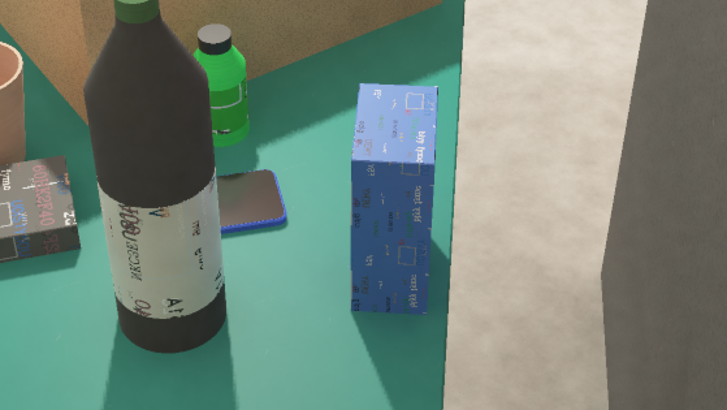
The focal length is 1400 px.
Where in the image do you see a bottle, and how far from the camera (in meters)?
(224, 83), 1.243 meters

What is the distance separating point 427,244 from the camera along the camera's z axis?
42.58 inches

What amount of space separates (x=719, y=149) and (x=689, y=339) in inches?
9.30

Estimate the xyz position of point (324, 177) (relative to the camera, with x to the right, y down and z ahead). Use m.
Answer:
(-0.035, -0.025, 1.260)

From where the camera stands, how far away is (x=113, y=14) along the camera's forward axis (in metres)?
1.223

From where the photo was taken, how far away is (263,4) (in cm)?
132.1

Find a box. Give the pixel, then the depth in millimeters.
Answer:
(18, 211), 1181 millimeters

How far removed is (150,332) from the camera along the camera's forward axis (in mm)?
1088

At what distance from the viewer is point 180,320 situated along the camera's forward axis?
1.079 meters

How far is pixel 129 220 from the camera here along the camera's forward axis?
1.009 m

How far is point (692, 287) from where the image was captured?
160.4 cm

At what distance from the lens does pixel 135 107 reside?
0.942 meters

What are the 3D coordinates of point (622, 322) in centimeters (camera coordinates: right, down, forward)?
(40.0, 18.1, 218.4)
